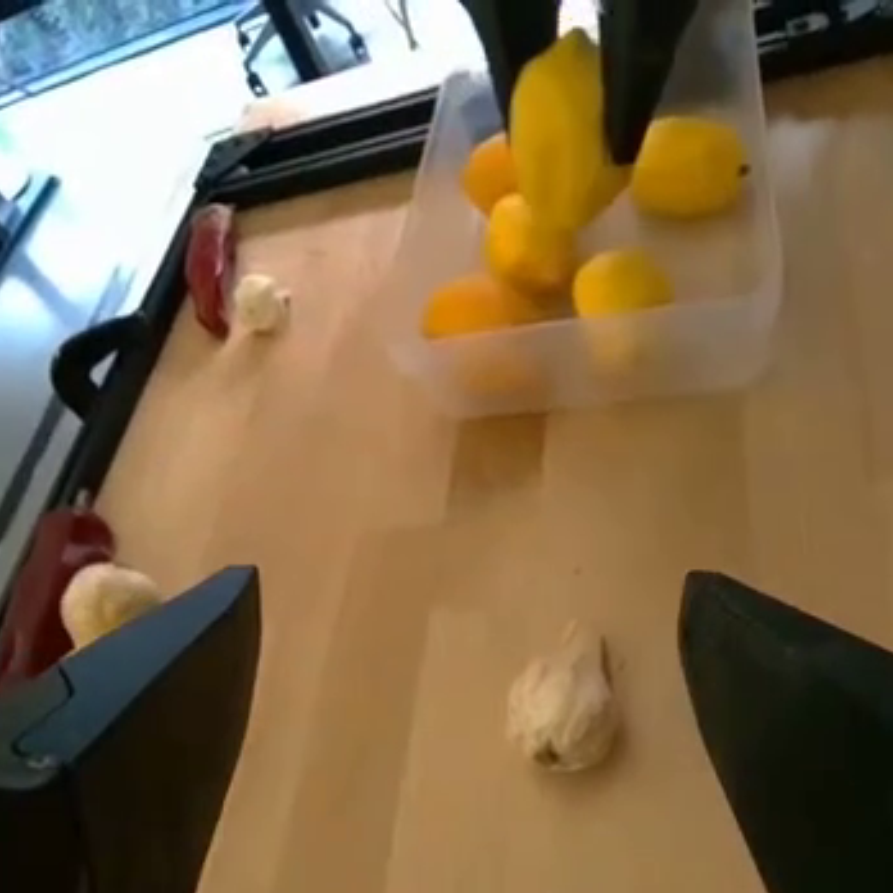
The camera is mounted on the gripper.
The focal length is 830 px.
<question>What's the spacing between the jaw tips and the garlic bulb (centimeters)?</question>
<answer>roughly 20.4 centimetres</answer>
